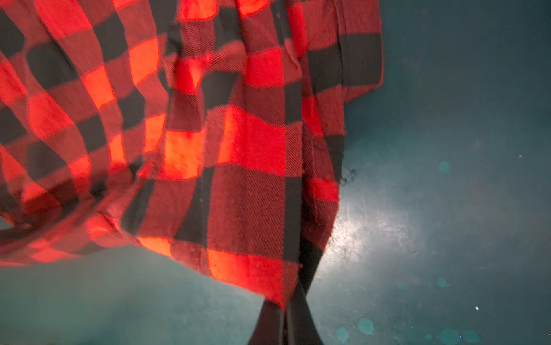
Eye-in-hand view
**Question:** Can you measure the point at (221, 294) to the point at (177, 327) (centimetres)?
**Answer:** Roughly 10.4 cm in a straight line.

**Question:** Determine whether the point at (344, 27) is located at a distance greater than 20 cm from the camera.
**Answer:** No

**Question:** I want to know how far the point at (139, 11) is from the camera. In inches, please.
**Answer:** Its depth is about 7.7 in.

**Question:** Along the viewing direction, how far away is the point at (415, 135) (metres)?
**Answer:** 0.168 m from the camera.

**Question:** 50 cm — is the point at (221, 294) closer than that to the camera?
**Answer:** Yes

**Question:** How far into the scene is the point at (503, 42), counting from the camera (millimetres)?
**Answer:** 144 mm or so.

